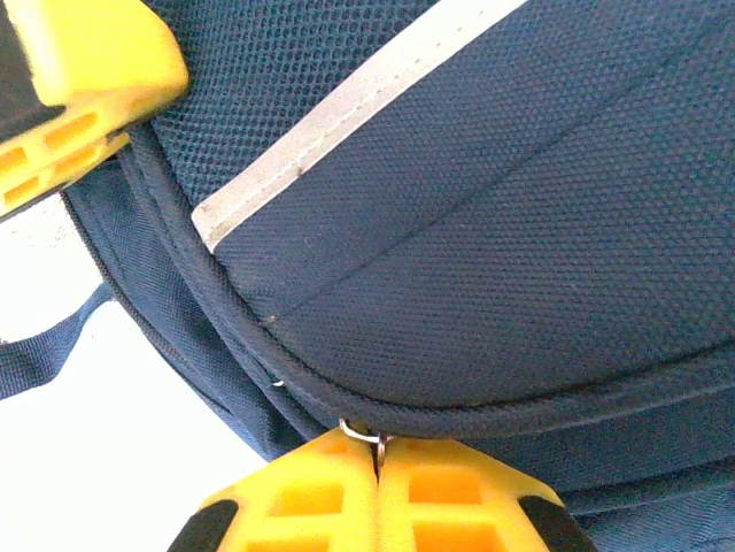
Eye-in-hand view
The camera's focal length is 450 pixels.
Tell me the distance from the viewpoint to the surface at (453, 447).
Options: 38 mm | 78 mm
78 mm
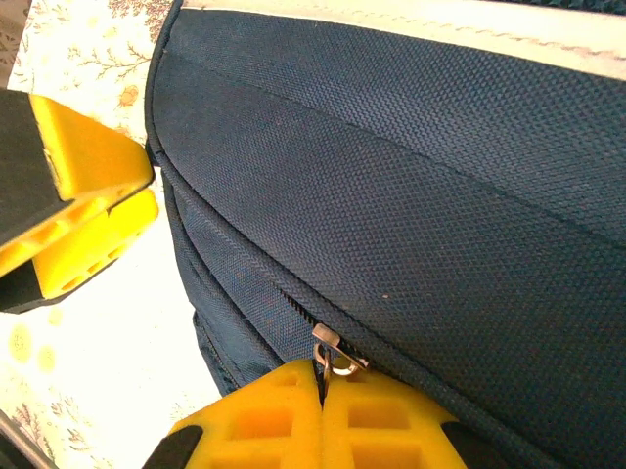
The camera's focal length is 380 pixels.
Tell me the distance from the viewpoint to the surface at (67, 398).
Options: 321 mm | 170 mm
321 mm
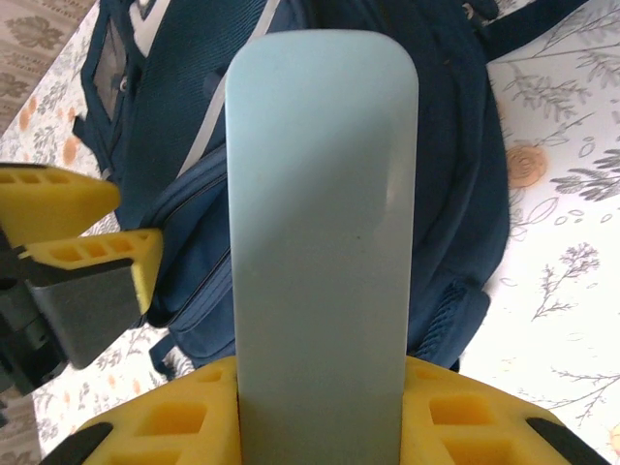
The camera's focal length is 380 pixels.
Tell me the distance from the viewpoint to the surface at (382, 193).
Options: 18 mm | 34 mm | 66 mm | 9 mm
66 mm
